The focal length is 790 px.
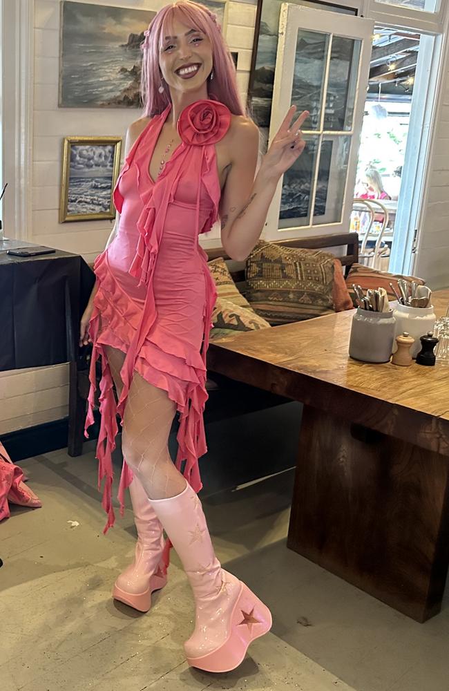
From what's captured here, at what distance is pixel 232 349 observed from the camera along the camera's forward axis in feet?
9.34

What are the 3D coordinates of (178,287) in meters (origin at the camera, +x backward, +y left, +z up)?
(-2.42, 0.14, 0.18)

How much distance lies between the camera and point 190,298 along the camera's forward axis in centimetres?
244

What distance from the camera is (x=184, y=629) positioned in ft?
8.43

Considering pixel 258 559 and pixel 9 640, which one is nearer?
pixel 9 640

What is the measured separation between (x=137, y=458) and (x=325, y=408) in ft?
2.07

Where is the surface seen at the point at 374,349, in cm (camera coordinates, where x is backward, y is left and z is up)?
(-275, -52, -2)

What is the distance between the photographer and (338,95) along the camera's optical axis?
4934 mm

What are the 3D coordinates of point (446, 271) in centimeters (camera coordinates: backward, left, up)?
(-663, -186, 62)

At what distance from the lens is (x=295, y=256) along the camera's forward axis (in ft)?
14.5

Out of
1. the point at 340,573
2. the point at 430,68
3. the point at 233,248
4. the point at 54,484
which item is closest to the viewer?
the point at 233,248

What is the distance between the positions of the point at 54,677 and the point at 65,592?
0.46 m

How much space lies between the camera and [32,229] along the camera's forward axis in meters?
3.56

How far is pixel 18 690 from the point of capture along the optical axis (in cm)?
224

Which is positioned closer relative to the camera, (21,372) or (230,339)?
(230,339)

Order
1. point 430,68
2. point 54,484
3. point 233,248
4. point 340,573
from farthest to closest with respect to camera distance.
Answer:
point 430,68 → point 54,484 → point 340,573 → point 233,248

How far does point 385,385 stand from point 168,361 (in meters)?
0.70

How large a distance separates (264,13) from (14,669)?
3494mm

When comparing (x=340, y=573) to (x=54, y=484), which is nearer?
(x=340, y=573)

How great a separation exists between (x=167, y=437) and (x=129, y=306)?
42 cm

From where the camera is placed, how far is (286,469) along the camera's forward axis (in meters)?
3.91

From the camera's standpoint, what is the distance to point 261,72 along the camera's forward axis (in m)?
4.40

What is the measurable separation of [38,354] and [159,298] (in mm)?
738
